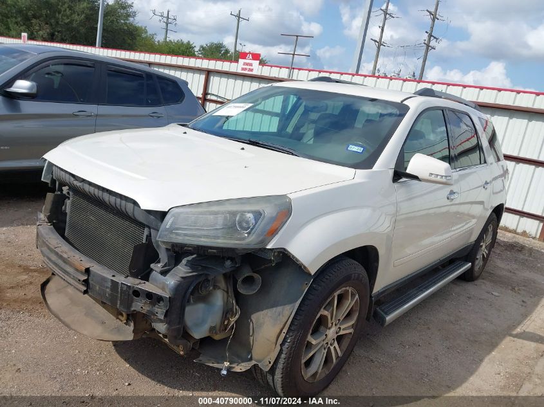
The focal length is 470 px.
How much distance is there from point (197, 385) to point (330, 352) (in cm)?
83

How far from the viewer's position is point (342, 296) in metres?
2.85

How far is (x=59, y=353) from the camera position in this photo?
2.91m

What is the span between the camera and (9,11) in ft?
132

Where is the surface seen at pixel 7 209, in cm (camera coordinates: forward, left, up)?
(525, 296, -6)

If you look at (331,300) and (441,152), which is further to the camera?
(441,152)

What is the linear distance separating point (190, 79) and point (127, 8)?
38579mm

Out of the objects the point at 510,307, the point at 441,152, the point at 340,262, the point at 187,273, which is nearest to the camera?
the point at 187,273

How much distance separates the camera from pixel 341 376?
317cm

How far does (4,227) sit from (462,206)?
4401mm

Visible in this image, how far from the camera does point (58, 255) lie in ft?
8.68

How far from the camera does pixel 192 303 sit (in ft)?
7.61

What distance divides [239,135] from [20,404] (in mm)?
2169

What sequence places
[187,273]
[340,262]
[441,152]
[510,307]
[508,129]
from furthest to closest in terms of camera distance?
[508,129], [510,307], [441,152], [340,262], [187,273]

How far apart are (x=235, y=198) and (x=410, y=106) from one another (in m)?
1.82

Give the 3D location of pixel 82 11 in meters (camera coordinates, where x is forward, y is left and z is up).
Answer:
(41.53, 16.81, 17.03)

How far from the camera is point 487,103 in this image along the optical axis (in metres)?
8.99

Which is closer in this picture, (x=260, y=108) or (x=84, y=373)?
(x=84, y=373)

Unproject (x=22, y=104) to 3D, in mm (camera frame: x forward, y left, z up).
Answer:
(4988, 2648, 1054)

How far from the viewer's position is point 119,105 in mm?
5961

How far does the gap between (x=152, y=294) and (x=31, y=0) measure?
1827 inches

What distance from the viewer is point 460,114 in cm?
441

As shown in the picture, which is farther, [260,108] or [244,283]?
[260,108]
